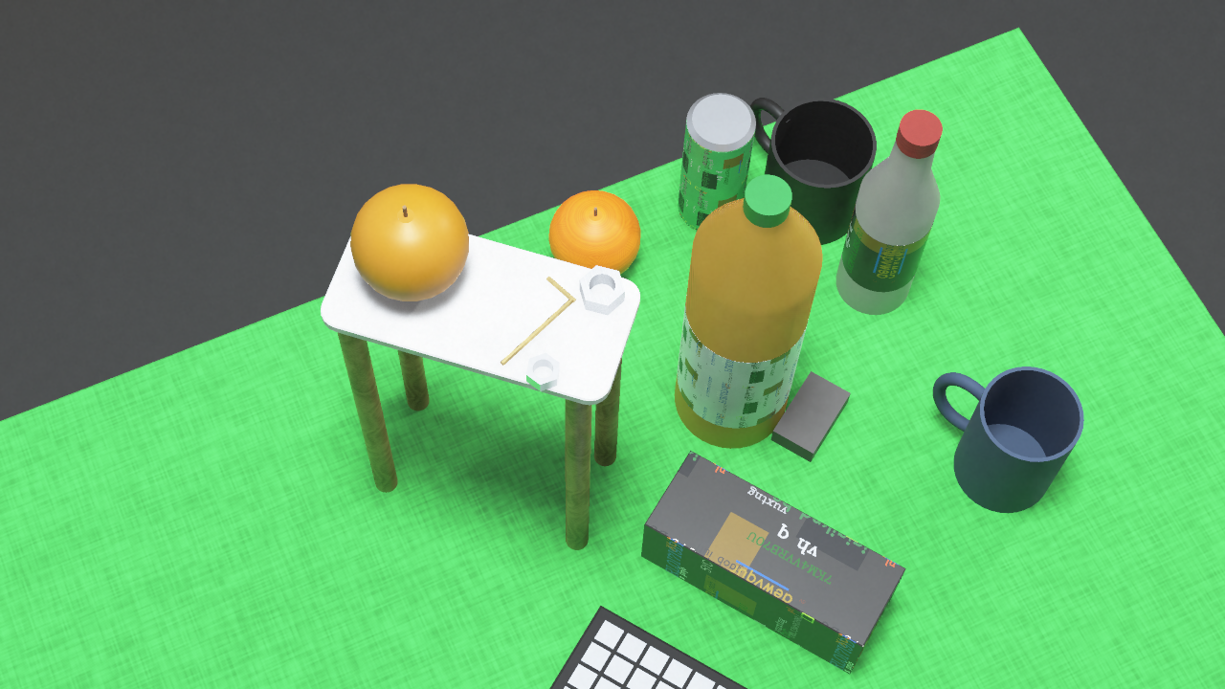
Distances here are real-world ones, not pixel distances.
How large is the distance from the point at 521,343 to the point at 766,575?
284mm

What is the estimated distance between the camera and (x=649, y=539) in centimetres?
136.5

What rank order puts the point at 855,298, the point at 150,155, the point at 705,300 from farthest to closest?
1. the point at 150,155
2. the point at 855,298
3. the point at 705,300

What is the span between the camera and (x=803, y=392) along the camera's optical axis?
1449 millimetres

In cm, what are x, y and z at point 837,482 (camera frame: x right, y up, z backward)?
(17.3, -10.6, -143.6)

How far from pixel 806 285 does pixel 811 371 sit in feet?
0.74

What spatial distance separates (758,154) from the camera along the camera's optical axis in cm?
156.4

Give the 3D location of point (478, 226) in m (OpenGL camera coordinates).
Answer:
(-0.160, 0.141, -2.231)

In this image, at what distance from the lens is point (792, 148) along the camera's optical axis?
153.6cm

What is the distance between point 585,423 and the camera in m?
1.20

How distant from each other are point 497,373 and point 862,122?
45.5 cm

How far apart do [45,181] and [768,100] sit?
3.612 feet

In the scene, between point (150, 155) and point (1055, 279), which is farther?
point (150, 155)

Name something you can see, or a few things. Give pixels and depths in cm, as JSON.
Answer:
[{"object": "mug", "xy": [818, 157], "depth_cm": 155.3}, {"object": "hex key", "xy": [544, 323], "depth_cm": 117.4}]

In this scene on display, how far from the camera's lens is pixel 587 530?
4.535ft

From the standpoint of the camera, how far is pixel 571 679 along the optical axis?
1.35 metres

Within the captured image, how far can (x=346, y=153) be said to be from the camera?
2.27 m

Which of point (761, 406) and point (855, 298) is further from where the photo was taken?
point (855, 298)
